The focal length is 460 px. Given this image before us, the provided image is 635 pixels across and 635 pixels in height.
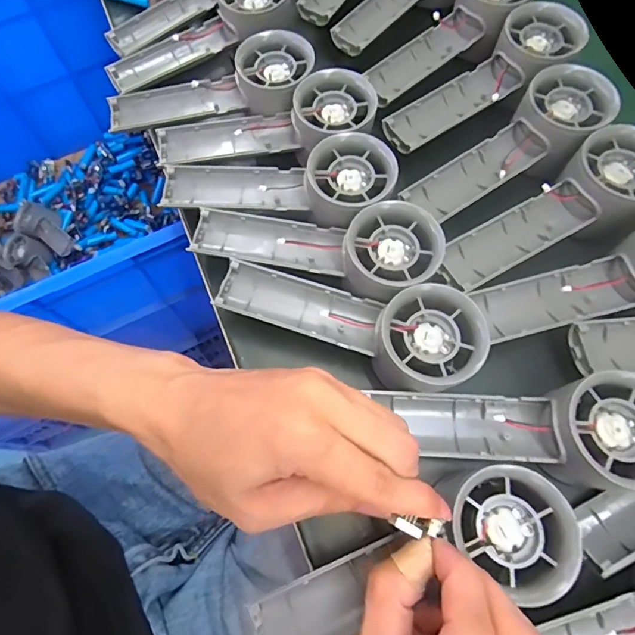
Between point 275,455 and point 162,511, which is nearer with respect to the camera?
point 275,455

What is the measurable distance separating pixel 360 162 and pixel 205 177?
0.363 feet

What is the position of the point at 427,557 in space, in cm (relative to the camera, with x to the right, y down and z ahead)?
(4.7, 10.3, 20.9)

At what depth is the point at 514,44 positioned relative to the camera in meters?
0.34

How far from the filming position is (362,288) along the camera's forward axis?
11.46 inches

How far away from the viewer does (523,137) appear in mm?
331

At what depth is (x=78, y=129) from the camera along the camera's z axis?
811mm

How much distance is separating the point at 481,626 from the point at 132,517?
0.33 meters

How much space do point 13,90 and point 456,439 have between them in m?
0.82

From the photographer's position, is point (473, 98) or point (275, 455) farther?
point (473, 98)

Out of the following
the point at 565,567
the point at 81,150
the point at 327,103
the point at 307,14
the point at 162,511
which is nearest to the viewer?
the point at 565,567

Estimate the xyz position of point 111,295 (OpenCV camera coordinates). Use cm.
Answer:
(-25.7, -2.8, 55.3)

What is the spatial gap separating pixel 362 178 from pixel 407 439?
0.17m

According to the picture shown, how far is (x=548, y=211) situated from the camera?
1.036ft

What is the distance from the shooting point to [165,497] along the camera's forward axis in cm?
40.8

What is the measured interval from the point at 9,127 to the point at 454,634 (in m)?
0.92

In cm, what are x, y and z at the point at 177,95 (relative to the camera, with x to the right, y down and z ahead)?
(-11.1, -17.5, 34.4)

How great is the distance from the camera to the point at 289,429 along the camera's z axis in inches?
7.37

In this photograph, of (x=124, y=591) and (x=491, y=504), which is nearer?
(x=491, y=504)

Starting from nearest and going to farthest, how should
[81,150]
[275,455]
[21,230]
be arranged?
[275,455]
[21,230]
[81,150]

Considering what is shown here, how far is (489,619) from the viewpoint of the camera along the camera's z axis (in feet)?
0.60

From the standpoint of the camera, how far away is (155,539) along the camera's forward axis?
16.35 inches

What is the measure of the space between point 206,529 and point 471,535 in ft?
0.90
